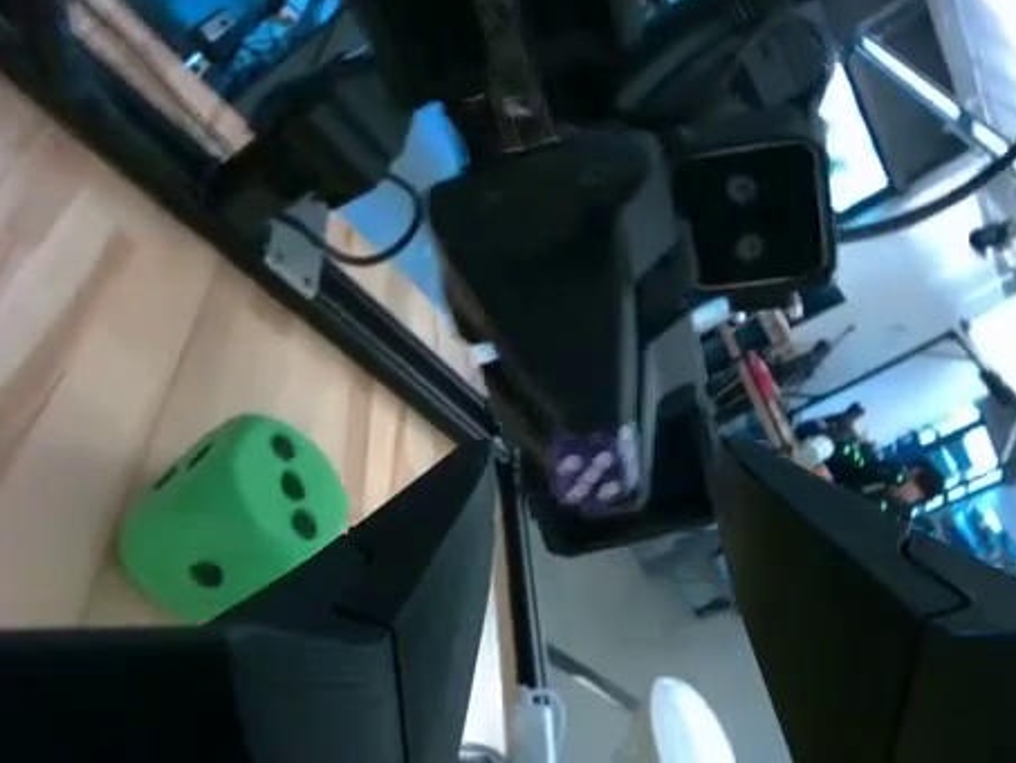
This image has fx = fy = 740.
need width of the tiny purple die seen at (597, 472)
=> Approx. 0.6 inches
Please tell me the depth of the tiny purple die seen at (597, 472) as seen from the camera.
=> Approx. 5.1 inches
